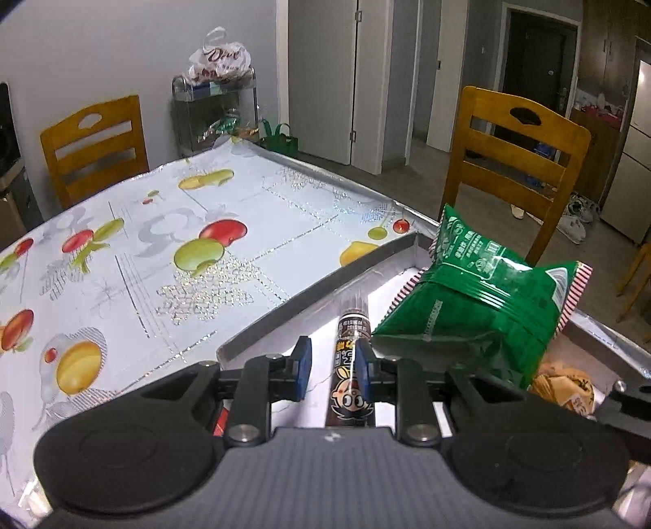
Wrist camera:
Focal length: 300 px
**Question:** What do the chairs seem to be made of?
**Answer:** Wood

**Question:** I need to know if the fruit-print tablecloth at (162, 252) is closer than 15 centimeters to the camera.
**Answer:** no

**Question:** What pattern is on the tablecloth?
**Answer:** Colourful fruit print

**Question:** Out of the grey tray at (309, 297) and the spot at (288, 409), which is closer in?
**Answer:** the spot at (288, 409)

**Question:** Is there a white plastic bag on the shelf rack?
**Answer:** Yes, a white plastic bag sits on top of the rack.

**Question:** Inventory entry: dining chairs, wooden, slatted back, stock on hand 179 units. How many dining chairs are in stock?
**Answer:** There are 179 units in stock.

